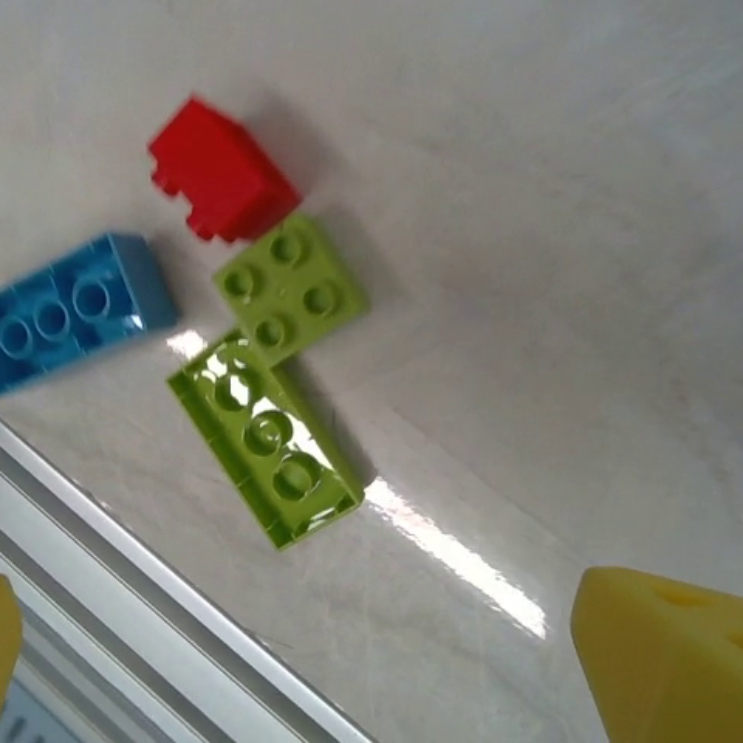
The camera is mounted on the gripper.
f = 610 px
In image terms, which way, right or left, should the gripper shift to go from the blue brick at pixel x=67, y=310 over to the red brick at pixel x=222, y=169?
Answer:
right
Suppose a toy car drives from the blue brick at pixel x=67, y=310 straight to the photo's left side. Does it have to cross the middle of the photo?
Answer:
no
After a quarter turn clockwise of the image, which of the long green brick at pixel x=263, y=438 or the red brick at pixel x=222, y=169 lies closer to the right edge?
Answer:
the red brick
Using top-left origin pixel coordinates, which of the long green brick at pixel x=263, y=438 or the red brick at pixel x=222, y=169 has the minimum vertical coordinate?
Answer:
the red brick
